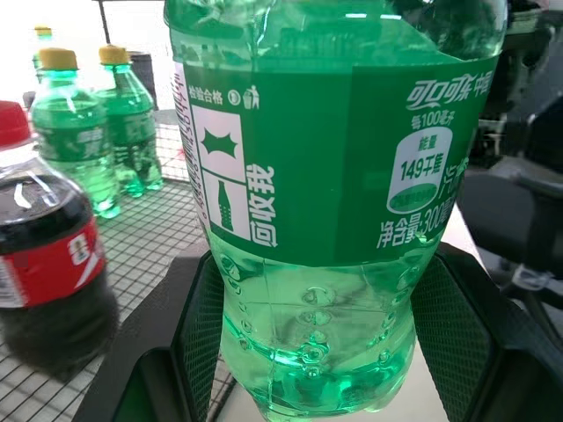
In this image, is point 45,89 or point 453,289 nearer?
point 453,289

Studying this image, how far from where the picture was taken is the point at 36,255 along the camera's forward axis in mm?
169

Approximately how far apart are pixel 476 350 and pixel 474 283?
13 millimetres

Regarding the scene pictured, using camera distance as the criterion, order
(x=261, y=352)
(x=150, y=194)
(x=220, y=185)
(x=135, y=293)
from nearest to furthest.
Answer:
(x=220, y=185) < (x=261, y=352) < (x=135, y=293) < (x=150, y=194)

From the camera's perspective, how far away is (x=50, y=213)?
0.172 meters

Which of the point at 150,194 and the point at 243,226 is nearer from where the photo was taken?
the point at 243,226

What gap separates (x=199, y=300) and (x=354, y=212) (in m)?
0.036

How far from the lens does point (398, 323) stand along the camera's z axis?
0.083 metres

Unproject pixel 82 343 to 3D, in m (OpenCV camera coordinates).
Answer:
(-0.120, 0.079, 0.208)

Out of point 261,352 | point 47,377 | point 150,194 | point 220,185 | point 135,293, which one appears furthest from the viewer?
point 150,194

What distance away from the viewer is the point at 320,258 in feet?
0.201

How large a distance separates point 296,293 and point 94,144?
12.23 inches

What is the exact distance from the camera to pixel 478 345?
2.40 inches

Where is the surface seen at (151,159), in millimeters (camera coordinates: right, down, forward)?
(-152, -62, 409)

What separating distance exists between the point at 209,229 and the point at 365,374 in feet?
0.180

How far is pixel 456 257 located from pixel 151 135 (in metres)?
0.382

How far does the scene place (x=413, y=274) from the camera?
7.1cm

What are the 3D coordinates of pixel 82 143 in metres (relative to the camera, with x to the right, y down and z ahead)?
(-0.177, -0.061, 0.307)

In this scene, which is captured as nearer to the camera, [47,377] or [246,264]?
[246,264]

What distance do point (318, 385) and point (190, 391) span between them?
0.035 metres

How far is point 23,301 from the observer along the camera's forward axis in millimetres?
176

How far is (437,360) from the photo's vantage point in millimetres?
77

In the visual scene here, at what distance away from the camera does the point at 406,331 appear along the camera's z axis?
89 millimetres
